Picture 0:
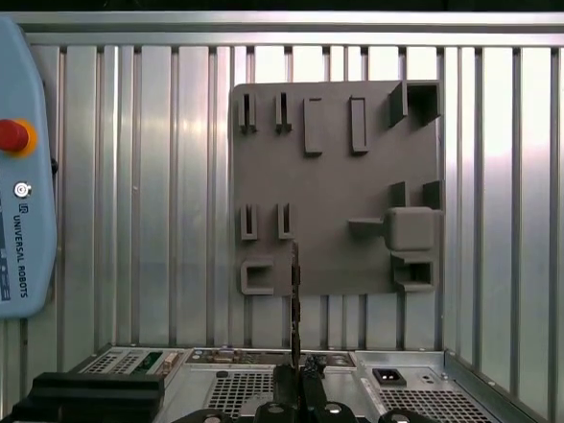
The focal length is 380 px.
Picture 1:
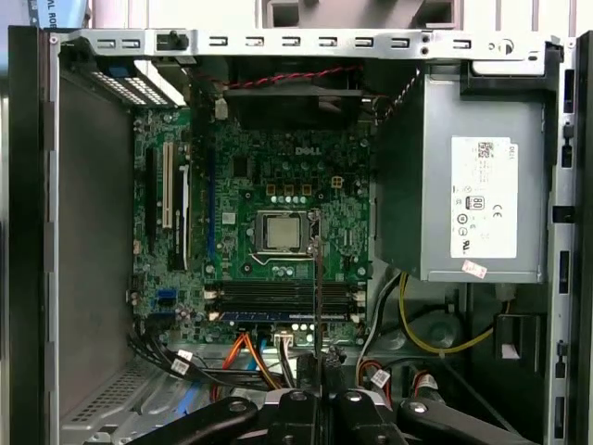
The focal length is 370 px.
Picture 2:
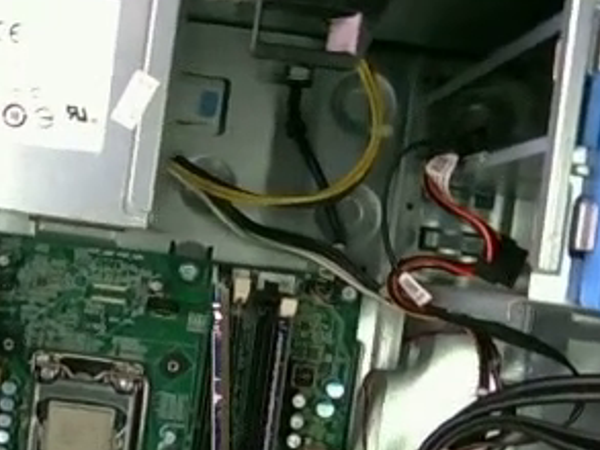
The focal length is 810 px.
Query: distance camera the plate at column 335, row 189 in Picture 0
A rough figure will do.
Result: About 39 cm.
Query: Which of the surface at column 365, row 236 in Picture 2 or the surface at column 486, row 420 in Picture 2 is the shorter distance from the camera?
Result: The surface at column 486, row 420 in Picture 2 is nearer the lens.
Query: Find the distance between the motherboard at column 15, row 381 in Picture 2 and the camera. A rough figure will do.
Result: Estimated at 35 cm.
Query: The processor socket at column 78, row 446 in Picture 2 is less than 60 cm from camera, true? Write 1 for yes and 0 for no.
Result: 1
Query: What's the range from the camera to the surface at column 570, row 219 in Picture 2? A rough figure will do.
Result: Roughly 23 cm from the viewpoint.
